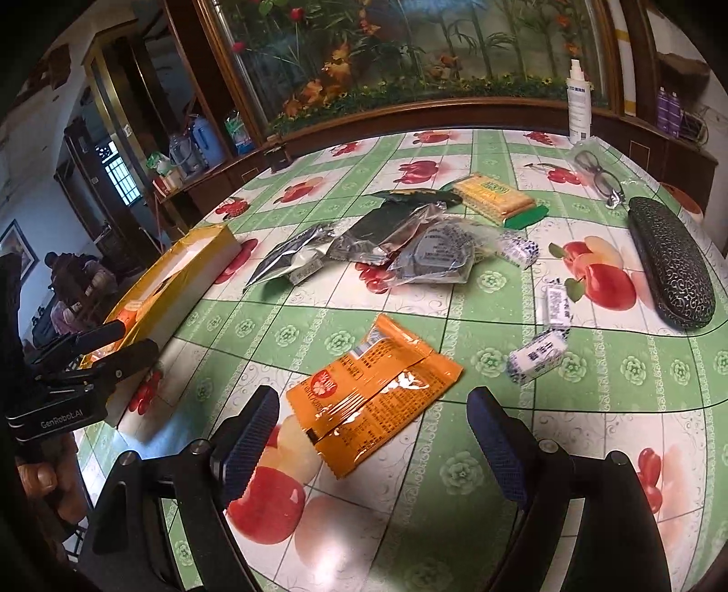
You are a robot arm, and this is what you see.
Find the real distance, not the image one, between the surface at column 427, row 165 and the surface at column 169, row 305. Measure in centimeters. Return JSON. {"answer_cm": 38.8}
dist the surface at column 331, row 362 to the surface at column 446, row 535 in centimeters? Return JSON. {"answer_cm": 11.9}
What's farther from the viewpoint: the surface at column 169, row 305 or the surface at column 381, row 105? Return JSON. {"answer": "surface at column 381, row 105"}
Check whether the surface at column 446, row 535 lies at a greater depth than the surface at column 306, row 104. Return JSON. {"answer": false}
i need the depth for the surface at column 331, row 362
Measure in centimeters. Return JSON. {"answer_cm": 16.8}
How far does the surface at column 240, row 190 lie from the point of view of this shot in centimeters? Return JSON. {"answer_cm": 55.5}
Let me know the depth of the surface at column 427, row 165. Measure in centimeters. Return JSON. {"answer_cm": 36.6}
